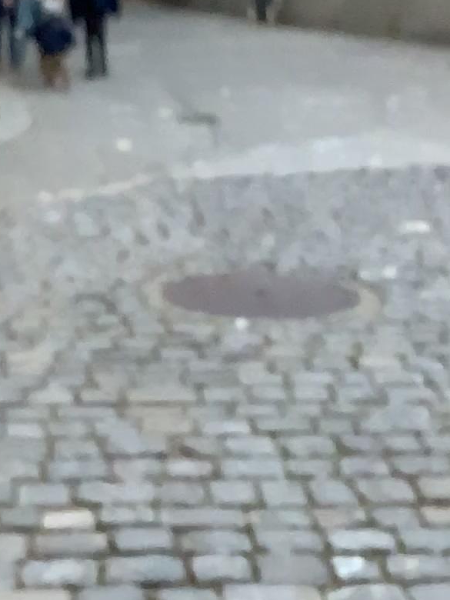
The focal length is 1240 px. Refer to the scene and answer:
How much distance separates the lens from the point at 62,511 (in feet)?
9.58

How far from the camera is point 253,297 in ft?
15.6

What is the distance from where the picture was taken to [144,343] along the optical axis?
4.14 meters

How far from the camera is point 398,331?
4.37 metres

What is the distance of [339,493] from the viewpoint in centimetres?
306

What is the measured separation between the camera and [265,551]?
9.06 feet
